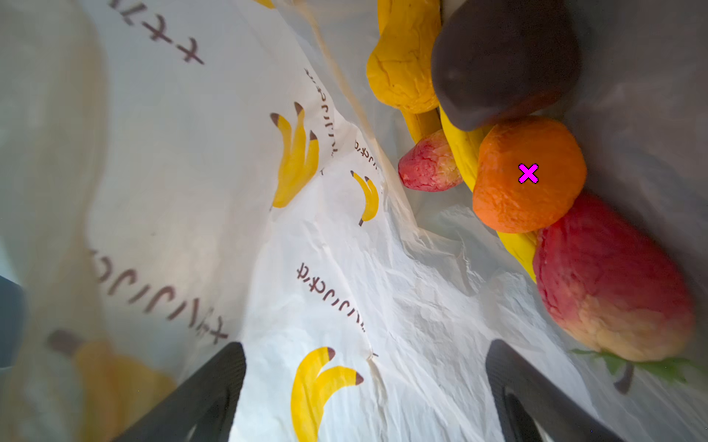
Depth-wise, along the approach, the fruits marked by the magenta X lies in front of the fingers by 5.0 centimetres.
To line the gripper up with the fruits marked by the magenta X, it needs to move 7.9 centimetres right.
